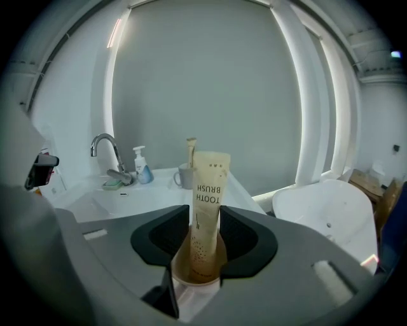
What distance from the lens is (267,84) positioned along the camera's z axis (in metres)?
0.51

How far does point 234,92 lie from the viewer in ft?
1.71

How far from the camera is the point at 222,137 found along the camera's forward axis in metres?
0.59

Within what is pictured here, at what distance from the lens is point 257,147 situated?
63.2cm

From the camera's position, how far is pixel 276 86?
0.51 metres

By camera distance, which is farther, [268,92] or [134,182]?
[268,92]

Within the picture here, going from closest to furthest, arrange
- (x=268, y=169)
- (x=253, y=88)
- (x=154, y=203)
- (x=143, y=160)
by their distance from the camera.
(x=154, y=203) < (x=143, y=160) < (x=253, y=88) < (x=268, y=169)

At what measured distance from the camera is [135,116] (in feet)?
1.67

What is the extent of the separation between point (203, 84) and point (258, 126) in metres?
0.45

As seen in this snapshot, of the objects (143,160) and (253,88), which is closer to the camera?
(143,160)

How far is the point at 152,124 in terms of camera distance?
53.4cm

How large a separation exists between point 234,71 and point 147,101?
23.04 inches

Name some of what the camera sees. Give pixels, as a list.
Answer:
- toothbrush packet (206, 192)
- brown cup (183, 265)

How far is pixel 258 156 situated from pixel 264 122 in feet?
0.81

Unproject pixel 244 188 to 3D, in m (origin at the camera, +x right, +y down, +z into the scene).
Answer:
(0.323, 0.227, 0.708)

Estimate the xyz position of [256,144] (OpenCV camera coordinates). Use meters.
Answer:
(0.370, -0.103, 0.626)

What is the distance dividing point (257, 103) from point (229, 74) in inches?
10.30

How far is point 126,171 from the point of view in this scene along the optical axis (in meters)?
0.39
